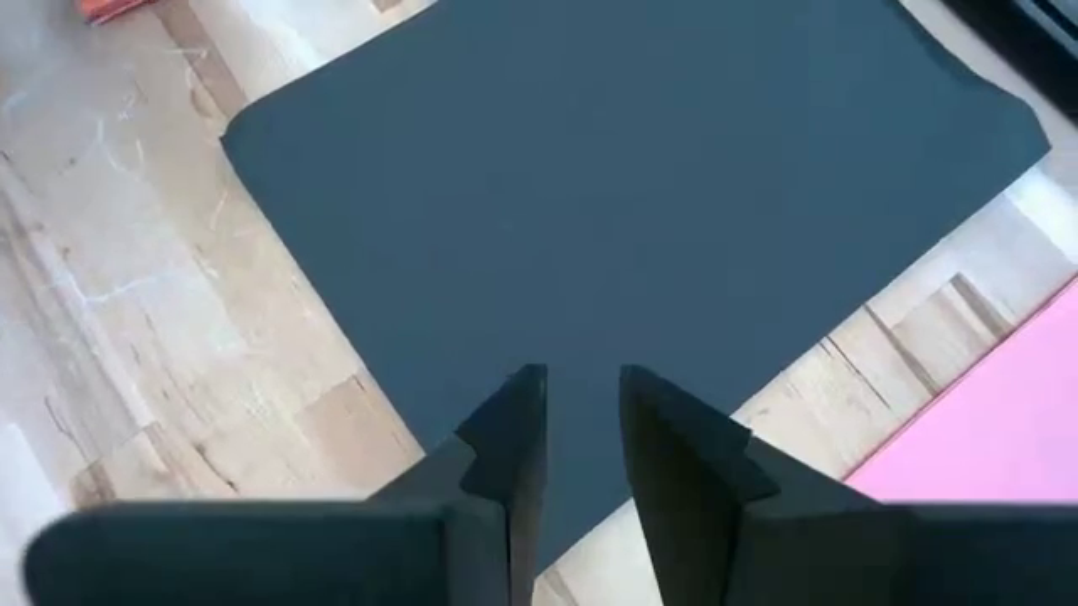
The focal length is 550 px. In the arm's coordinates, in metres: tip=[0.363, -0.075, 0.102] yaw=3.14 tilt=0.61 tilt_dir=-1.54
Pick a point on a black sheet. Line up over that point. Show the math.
Black sheet: pixel (597, 184)
Going straight down, the gripper lands at: (572, 419)
Offset right in the picture ≈ 0.013 m
Offset up in the picture ≈ 0.102 m
Picture right, in the arm's axes = (cos(yaw), sin(yaw)) = (cos(3.14), sin(3.14)) = (-1.000, 0.002)
Picture up, in the arm's axes = (-sin(yaw), cos(yaw)) = (-0.002, -1.000)
Move = offset right × picture right + offset up × picture up = 0.013 × (-1.000, 0.002) + 0.102 × (-0.002, -1.000) = (-0.013, -0.102) m
Target = tip + move = (0.363, -0.075) + (-0.013, -0.102) = (0.350, -0.177) m
Length of the move = √((-0.013)² + (-0.102)²) = 0.103 m
Lined up before moving (within 0.02 m)? 0.103 ≥ 0.02, so no
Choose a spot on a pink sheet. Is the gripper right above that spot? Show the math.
Pink sheet: pixel (986, 448)
Going straight down, the gripper lands at: (572, 419)
Offset right in the picture ≈ 0.166 m
Offset up in the picture ≈ -0.012 m
Picture right, in the arm's axes = (cos(yaw), sin(yaw)) = (cos(3.14), sin(3.14)) = (-1.000, 0.002)
Picture up, in the arm's axes = (-sin(yaw), cos(yaw)) = (-0.002, -1.000)
Move = offset right × picture right + offset up × picture up = 0.166 × (-1.000, 0.002) + (-0.012) × (-0.002, -1.000) = (-0.166, 0.012) m
Target = tip + move = (0.363, -0.075) + (-0.166, 0.012) = (0.197, -0.063) m
Length of the move = √((-0.166)² + 0.012²) = 0.166 m
Lined up (within 0.02 m)? 0.166 ≥ 0.02, so no
